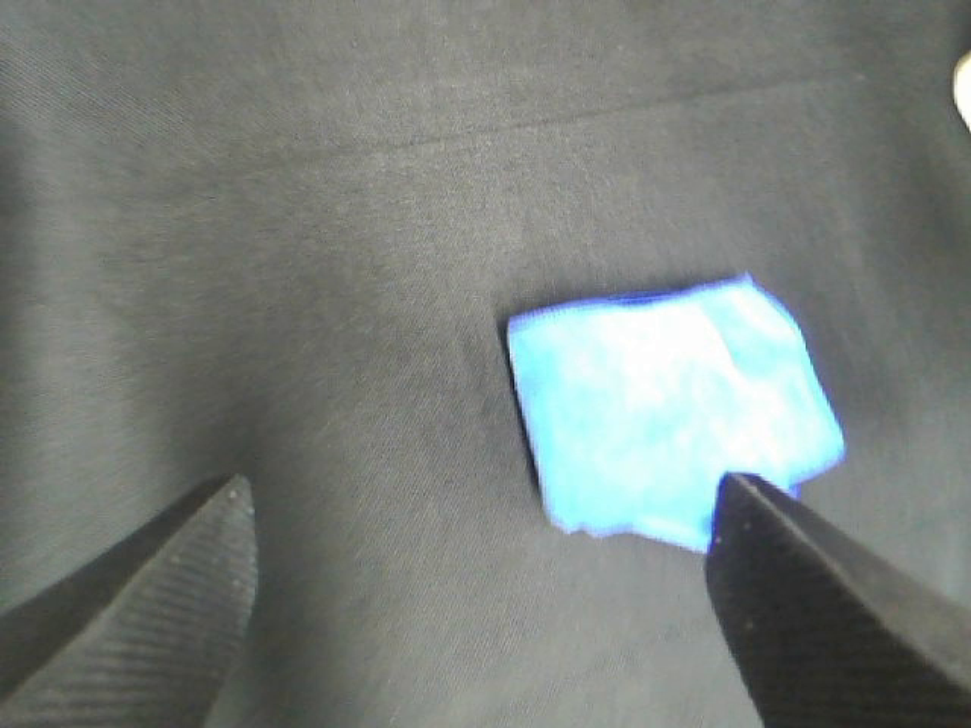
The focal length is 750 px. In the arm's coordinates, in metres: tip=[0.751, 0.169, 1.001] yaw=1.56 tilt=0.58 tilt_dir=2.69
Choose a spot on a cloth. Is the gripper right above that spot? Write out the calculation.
Cloth: pixel (656, 395)
Spot straight below the gripper: (324, 473)
Offset right in the picture: about 0.159 m
Offset up in the picture: about 0.041 m
Picture right, in the arm's axes = (cos(yaw), sin(yaw)) = (cos(1.56), sin(1.56)) = (0.011, 1.000)
Picture up, in the arm's axes = (-sin(yaw), cos(yaw)) = (-1.000, 0.011)
Move = offset right * picture right + offset up * picture up = 0.159 * (0.011, 1.000) + 0.041 * (-1.000, 0.011) = (-0.039, 0.159) m
Goal = tip + move = (0.751, 0.169) + (-0.039, 0.159) = (0.712, 0.328) m
Distance to move = sqrt((-0.039)^2 + 0.159^2) = 0.164 m
Lined up (within 0.02 m)? 0.164 >= 0.02, so no
